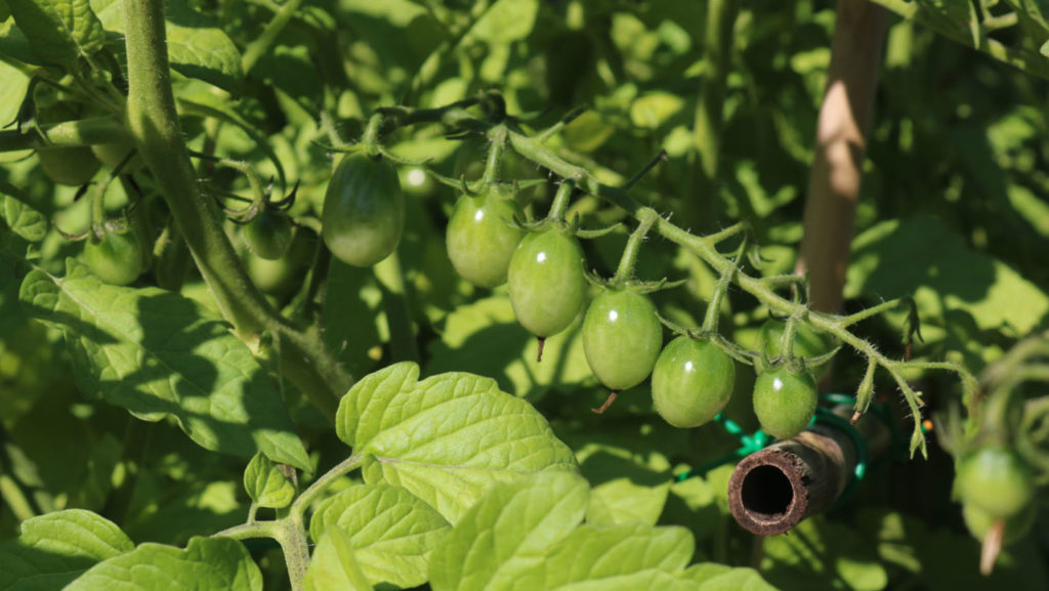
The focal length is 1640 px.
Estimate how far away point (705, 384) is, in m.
0.40
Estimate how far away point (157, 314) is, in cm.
42.6
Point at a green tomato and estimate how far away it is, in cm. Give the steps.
Pixel: (363, 210)
Opposite edges: (359, 265), (366, 156)
Apparent size = √((366 - 359)² + (265 - 156)²) = 109 px
True size ≈ 2.9 cm
Distance from the camera = focal length · true size / apparent size = 1640 · 2.9 / 109 = 43.6 cm
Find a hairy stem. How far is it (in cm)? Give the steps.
Pixel: (323, 483)
Opposite edges: (289, 513), (359, 456)
Apparent size = √((359 - 289)² + (513 - 456)²) = 90 px
True size ≈ 2.1 cm
Distance from the camera = focal length · true size / apparent size = 1640 · 2.1 / 90 = 38.3 cm
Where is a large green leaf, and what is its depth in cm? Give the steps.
Pixel: (166, 363)
Opposite edges: (28, 277), (308, 459)
Apparent size = √((308 - 28)² + (459 - 277)²) = 334 px
True size ≈ 8.5 cm
Distance from the camera = focal length · true size / apparent size = 1640 · 8.5 / 334 = 41.7 cm
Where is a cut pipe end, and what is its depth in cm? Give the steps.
Pixel: (768, 493)
Opposite edges: (756, 534), (781, 454)
Apparent size = √((781 - 756)² + (534 - 454)²) = 84 px
True size ≈ 2.1 cm
Distance from the camera = focal length · true size / apparent size = 1640 · 2.1 / 84 = 41.0 cm
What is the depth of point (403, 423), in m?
0.40
